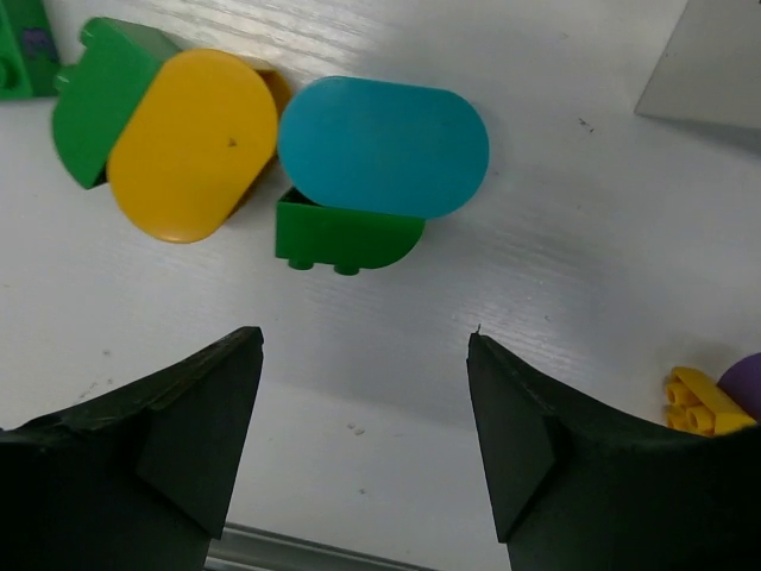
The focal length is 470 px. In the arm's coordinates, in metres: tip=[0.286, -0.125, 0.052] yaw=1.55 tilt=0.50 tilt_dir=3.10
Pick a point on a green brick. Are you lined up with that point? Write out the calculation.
Green brick: pixel (30, 64)
Where the gripper would land: (365, 288)
Error right in the picture ≈ -0.104 m
Error up in the picture ≈ 0.082 m
Picture right, in the arm's axes = (cos(yaw), sin(yaw)) = (cos(1.55), sin(1.55)) = (0.021, 1.000)
Picture up, in the arm's axes = (-sin(yaw), cos(yaw)) = (-1.000, 0.021)
Move = error right × picture right + error up × picture up = -0.104 × (0.021, 1.000) + 0.082 × (-1.000, 0.021) = (-0.084, -0.102) m
New position = tip + move = (0.286, -0.125) + (-0.084, -0.102) = (0.202, -0.227) m
Length of the move = √((-0.084)² + (-0.102)²) = 0.132 m
Lined up (within 0.02 m)? 0.132 ≥ 0.02, so no
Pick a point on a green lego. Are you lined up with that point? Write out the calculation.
Green lego: pixel (101, 89)
Where the gripper would land: (365, 288)
Error right in the picture ≈ -0.075 m
Error up in the picture ≈ 0.074 m
Picture right, in the arm's axes = (cos(yaw), sin(yaw)) = (cos(1.55), sin(1.55)) = (0.021, 1.000)
Picture up, in the arm's axes = (-sin(yaw), cos(yaw)) = (-1.000, 0.021)
Move = error right × picture right + error up × picture up = -0.075 × (0.021, 1.000) + 0.074 × (-1.000, 0.021) = (-0.076, -0.073) m
New position = tip + move = (0.286, -0.125) + (-0.076, -0.073) = (0.210, -0.198) m
Length of the move = √((-0.076)² + (-0.073)²) = 0.105 m
Lined up (within 0.02 m)? 0.105 ≥ 0.02, so no
